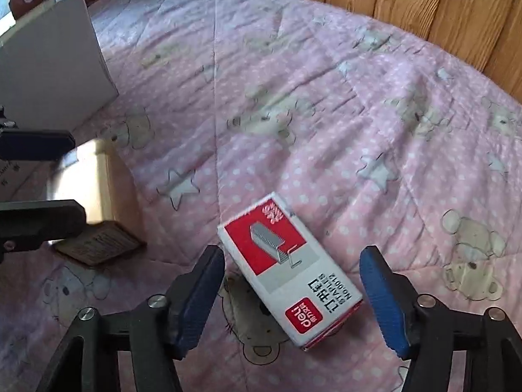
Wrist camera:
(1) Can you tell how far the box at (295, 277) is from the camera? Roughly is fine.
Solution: 111 millimetres
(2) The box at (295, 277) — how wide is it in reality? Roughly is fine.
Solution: 37 millimetres
